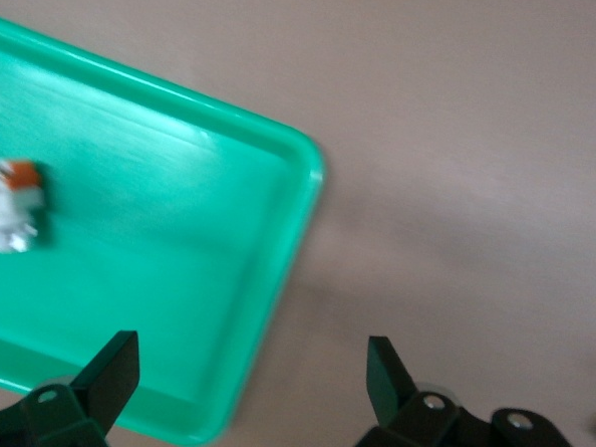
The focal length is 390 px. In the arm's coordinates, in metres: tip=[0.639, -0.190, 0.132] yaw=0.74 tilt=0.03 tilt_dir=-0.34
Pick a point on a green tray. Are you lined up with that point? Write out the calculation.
Green tray: pixel (182, 195)
Spot straight below the gripper: (261, 277)
Offset right in the picture ≈ -0.057 m
Offset up in the picture ≈ 0.060 m
Picture right, in the arm's axes = (cos(yaw), sin(yaw)) = (cos(0.74), sin(0.74)) = (0.738, 0.674)
Picture up, in the arm's axes = (-sin(yaw), cos(yaw)) = (-0.674, 0.738)
Move = offset right · picture right + offset up · picture up = -0.057 · (0.738, 0.674) + 0.060 · (-0.674, 0.738) = (-0.083, 0.006) m
New position = tip + move = (0.639, -0.190) + (-0.083, 0.006) = (0.556, -0.184) m
Distance to move = √((-0.083)² + 0.006²) = 0.083 m
Lined up (within 0.02 m)? 0.083 ≥ 0.02, so no
